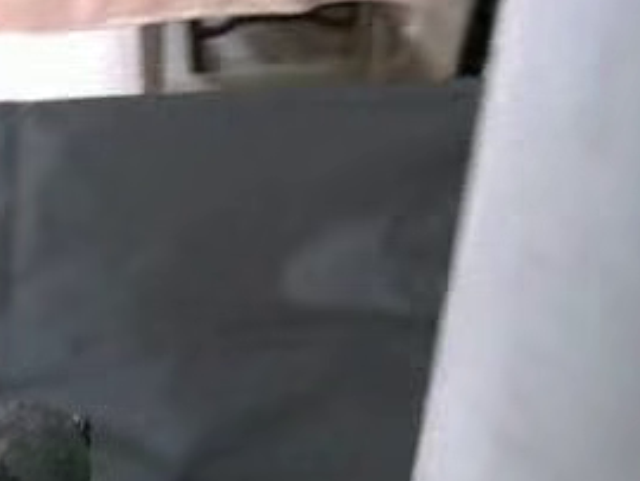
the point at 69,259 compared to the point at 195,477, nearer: point at 195,477
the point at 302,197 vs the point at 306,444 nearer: point at 306,444
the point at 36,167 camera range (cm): 38.1
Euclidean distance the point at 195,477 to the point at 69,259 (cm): 11.0
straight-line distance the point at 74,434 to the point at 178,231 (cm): 26.0
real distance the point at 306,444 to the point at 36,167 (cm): 17.6
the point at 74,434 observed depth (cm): 9.4
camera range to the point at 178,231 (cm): 35.2
